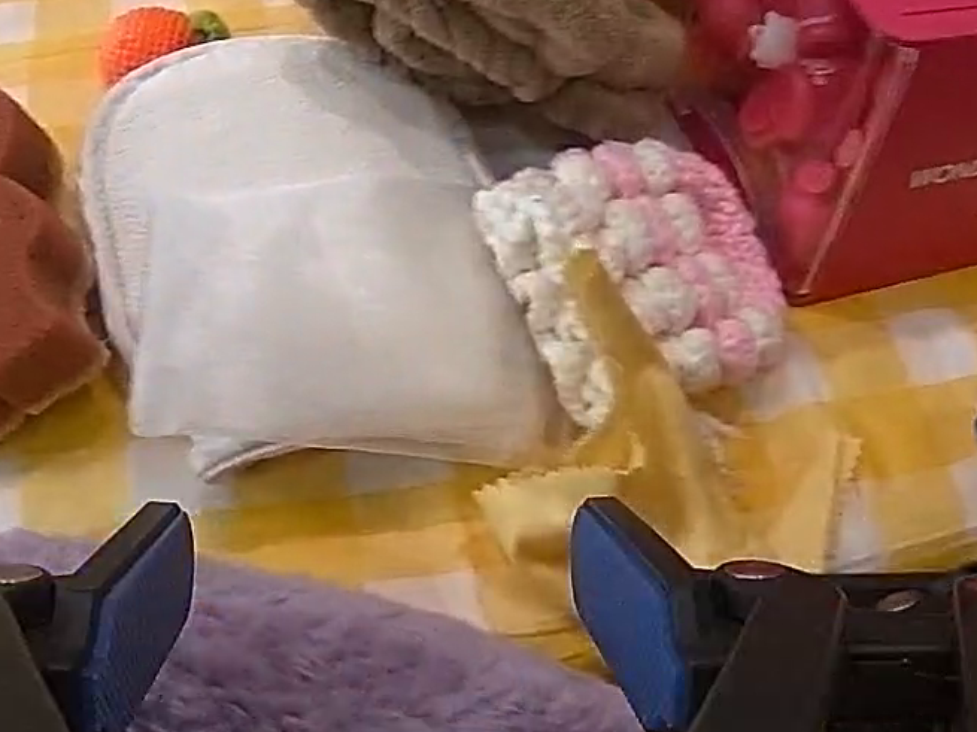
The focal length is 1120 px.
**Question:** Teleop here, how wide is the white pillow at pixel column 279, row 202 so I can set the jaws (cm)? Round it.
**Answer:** Approx. 11 cm

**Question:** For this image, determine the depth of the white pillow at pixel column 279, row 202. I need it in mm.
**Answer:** Approx. 328 mm

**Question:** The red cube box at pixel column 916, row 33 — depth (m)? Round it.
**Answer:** Approx. 0.26 m

